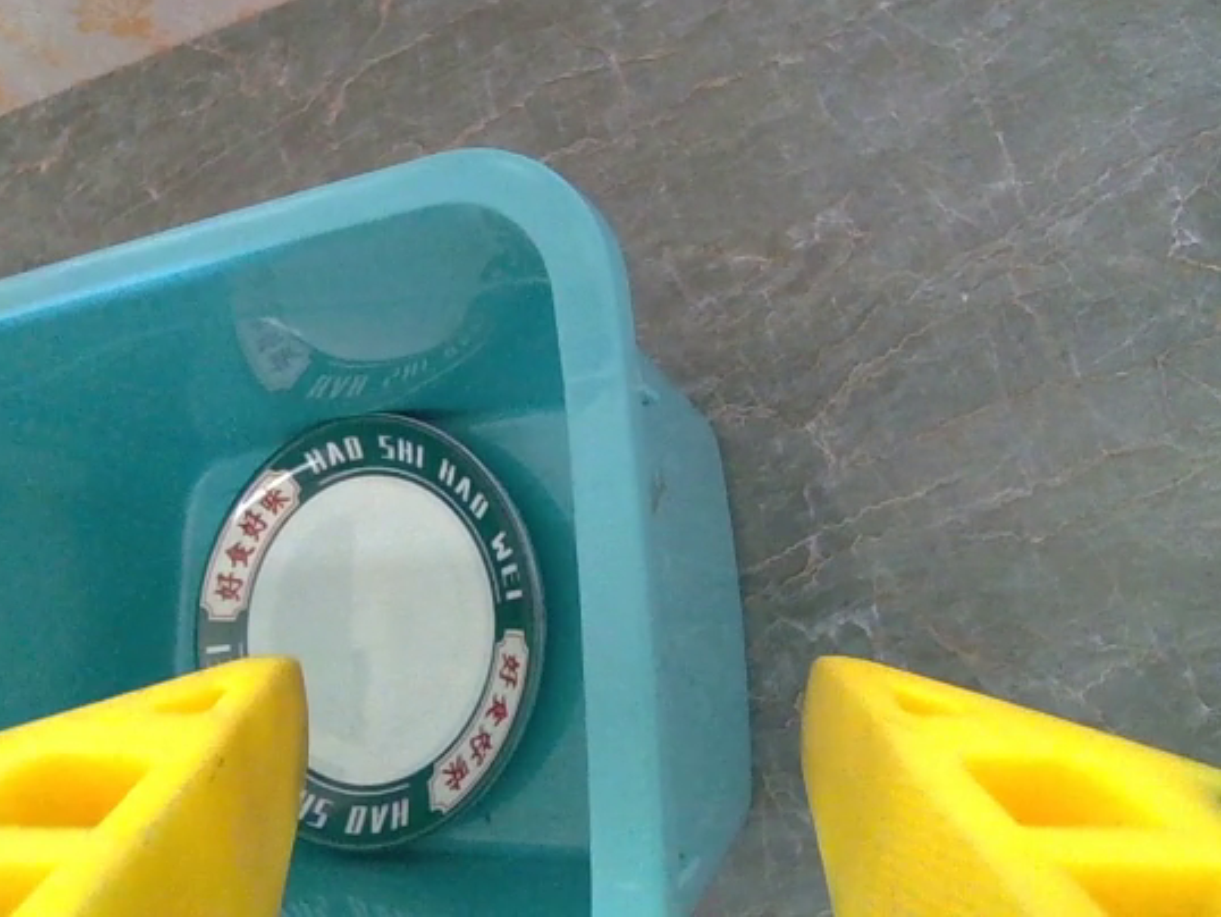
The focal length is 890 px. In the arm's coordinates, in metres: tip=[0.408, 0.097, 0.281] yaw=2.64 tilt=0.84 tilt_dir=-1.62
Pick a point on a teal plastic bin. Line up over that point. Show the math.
Teal plastic bin: pixel (48, 434)
Going straight down, the gripper lands at: (869, 640)
Gap right in the image ≈ -0.317 m
Gap up in the image ≈ 0.083 m
Image right, in the arm's axes = (cos(yaw), sin(yaw)) = (cos(2.64), sin(2.64)) = (-0.877, 0.481)
Image up, in the arm's axes = (-sin(yaw), cos(yaw)) = (-0.481, -0.877)
Move = gap right * image right + gap up * image up = -0.317 * (-0.877, 0.481) + 0.083 * (-0.481, -0.877) = (0.238, -0.225) m
Goal = tip + move = (0.408, 0.097) + (0.238, -0.225) = (0.646, -0.128) m
Distance to move = sqrt(0.238^2 + (-0.225)^2) = 0.328 m
Lined up before moving (within 0.02 m)? 0.328 >= 0.02, so no
